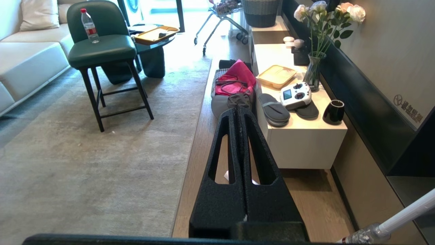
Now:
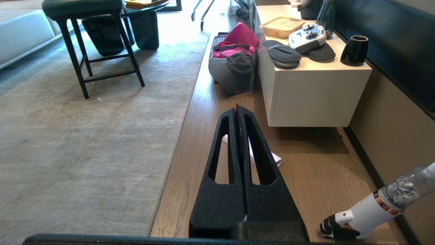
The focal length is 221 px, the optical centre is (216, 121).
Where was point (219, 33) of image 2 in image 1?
[220, 63]
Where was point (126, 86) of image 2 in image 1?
[137, 119]
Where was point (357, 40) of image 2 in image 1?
[335, 106]
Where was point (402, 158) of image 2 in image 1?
[369, 205]
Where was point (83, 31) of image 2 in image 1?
hidden
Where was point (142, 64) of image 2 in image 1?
[150, 94]
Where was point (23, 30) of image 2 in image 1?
[43, 63]
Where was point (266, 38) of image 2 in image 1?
[262, 88]
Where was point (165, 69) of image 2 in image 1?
[171, 101]
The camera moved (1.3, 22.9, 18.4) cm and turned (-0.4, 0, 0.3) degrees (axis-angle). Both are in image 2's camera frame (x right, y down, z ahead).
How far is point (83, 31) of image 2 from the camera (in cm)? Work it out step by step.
Same point in image 1: hidden, so can't triangulate
Depth by eye ≈ 274.4 cm
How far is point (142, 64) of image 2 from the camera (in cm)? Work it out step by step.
Same point in image 1: (150, 94)
Lens distortion: small
Without the rotation = (150, 94) rotated by (0.4, 0, -0.3) degrees = (150, 93)
Disparity in y = 93 - 64 = 29 px
Pixels from centre = 93 - 121 = -28 px
Depth = (focal length · move down - pixels from centre · move ahead) / disparity = (221 · 22.9 - (-28) · 18.4) / 29 = (5060.9 - (-515.2)) / 29 = 5576.1 / 29 = 192.3 cm
